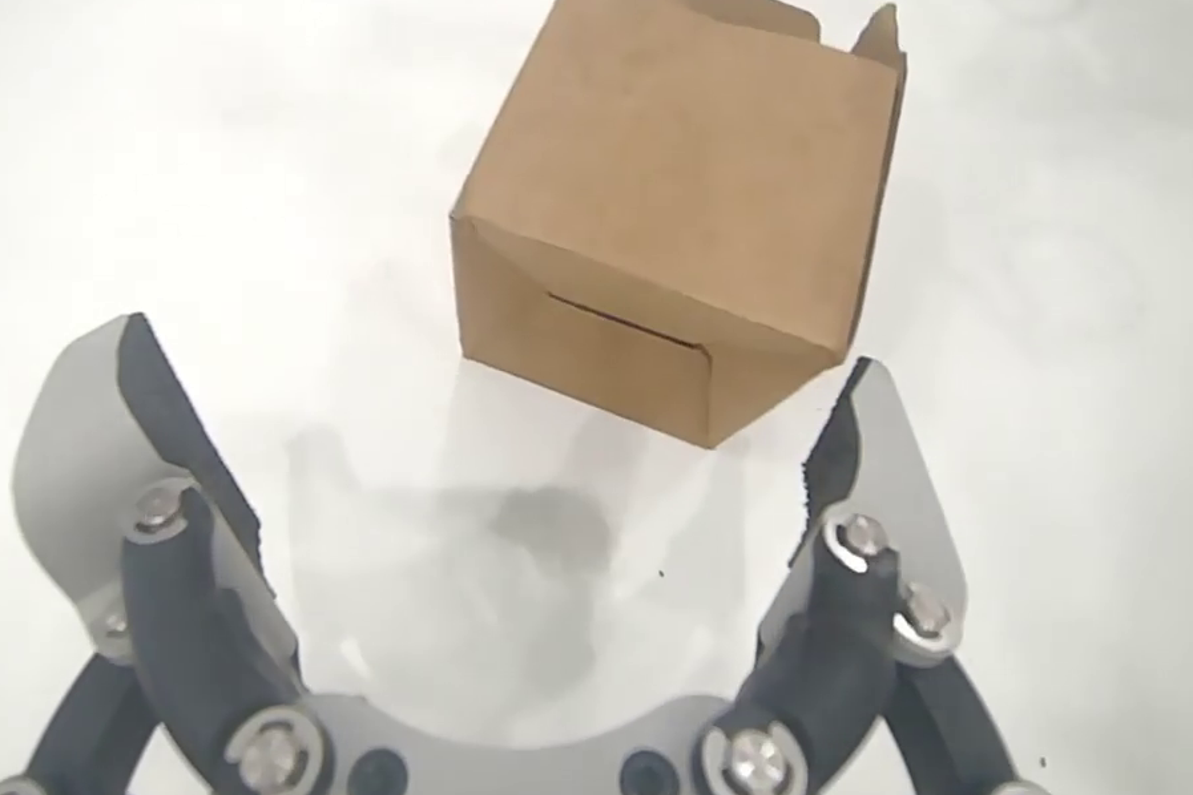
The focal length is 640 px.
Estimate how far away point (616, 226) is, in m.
0.12
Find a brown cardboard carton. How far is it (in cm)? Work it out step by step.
Location: (664, 213)
Edge pixels: (491, 130), (871, 249)
Apparent size = sqrt((871 - 491)**2 + (249 - 130)**2) = 398 px
Physical size ~ 7.9 cm
Depth = focal length * physical size / apparent size = 640 * 7.9 / 398 = 12.7 cm
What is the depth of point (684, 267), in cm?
12.0
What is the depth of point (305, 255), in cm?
20.6
